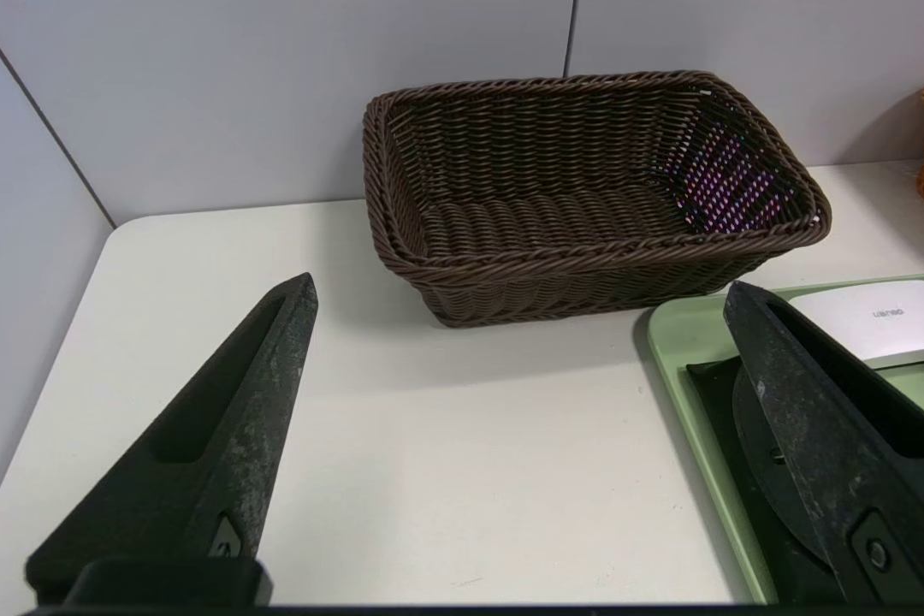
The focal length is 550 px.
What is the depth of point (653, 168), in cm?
50.1
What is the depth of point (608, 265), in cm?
32.5
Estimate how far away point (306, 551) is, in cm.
31.0
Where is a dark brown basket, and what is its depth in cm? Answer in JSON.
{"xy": [577, 195], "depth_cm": 49.8}
